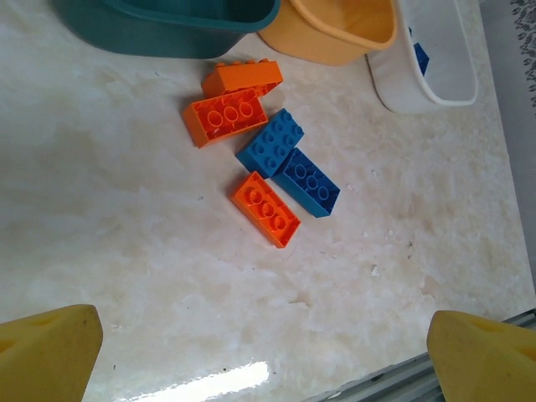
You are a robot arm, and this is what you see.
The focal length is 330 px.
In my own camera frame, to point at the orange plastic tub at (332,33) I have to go up.
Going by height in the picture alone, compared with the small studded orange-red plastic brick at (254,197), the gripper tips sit lower.
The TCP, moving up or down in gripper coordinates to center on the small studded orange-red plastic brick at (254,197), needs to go 0.05 m down.
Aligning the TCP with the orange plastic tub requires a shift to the right.
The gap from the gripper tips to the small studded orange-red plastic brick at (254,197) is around 0.19 m.
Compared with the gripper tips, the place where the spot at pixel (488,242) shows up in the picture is higher.
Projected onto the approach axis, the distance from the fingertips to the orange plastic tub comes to 0.26 m.
